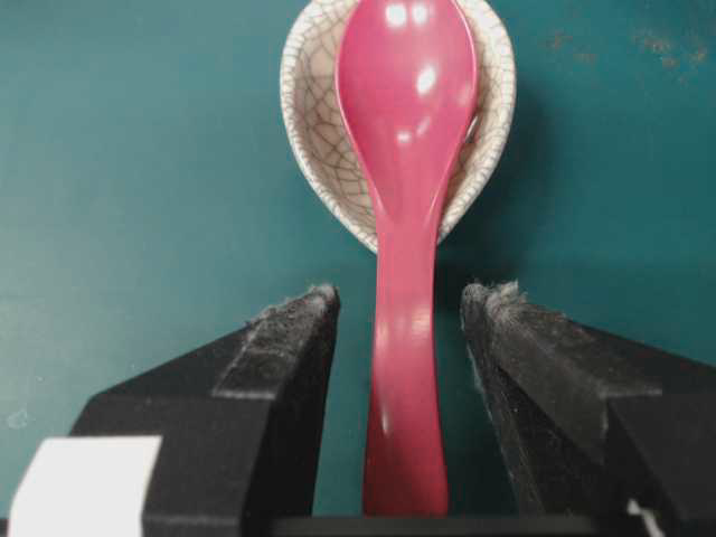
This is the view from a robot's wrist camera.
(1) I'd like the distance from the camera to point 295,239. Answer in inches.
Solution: 8.3 inches
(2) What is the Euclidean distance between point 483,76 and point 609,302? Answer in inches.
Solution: 2.9 inches
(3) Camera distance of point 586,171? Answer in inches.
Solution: 8.6 inches
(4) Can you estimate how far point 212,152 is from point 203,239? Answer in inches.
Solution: 1.2 inches
